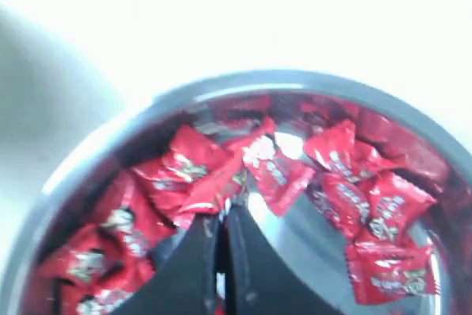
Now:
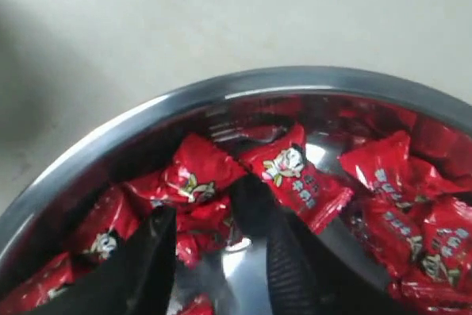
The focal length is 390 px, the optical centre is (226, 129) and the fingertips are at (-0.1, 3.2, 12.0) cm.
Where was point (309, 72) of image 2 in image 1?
[273, 74]
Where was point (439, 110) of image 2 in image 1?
[375, 103]
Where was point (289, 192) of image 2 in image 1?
[265, 172]
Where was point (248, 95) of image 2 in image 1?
[226, 95]
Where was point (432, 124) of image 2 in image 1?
[372, 115]
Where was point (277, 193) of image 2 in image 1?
[255, 174]
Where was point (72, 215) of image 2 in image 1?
[90, 197]
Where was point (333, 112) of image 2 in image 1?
[295, 106]
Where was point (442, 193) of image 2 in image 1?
[382, 169]
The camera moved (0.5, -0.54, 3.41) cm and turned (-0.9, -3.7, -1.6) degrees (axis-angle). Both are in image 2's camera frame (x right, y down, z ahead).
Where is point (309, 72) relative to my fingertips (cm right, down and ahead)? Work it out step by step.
In image 1: (273, 74)
Lens distortion: small
Without the rotation = (273, 74) rotated by (0.9, 3.7, 1.6) degrees = (301, 69)
Disparity in x = 301 - 309 = -8 px, too small to triangulate
Depth ≈ 11.6 cm
Right of the camera = (x - centre x) · depth / focal length = (309 - 226) · 11.6 / 390 = 2.5 cm
Down from the camera = (y - centre y) · depth / focal length = (72 - 129) · 11.6 / 390 = -1.7 cm
Offset = (right, down, depth) - fingertips = (2.5, -1.7, 11.6) - (-0.1, 3.2, 12.0) = (2.6, -4.9, -0.4) cm
If I closed now, would that point be between the fingertips? no
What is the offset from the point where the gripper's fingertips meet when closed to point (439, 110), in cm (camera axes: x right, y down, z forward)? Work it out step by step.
In image 1: (375, 103)
Lens distortion: small
Without the rotation = (375, 103) rotated by (0.9, 3.7, 1.6) degrees = (406, 101)
Disparity in x = 406 - 439 = -33 px
Pixels from centre = 406 - 226 = 180 px
Depth = (focal length · move right - pixels from centre · move ahead) / disparity = (390 · 0.5 - 180 · 3.41) / (-33) = (195 - 613.8) / (-33) = -418.8 / (-33) = 12.7 cm
Right of the camera = (x - centre x) · depth / focal length = (439 - 226) · 12.7 / 390 = 6.9 cm
Down from the camera = (y - centre y) · depth / focal length = (110 - 129) · 12.7 / 390 = -0.6 cm
Offset = (right, down, depth) - fingertips = (6.9, -0.6, 12.7) - (-0.1, 3.2, 12.0) = (7.0, -3.8, 0.7) cm
If I closed now, would that point be between the fingertips? no
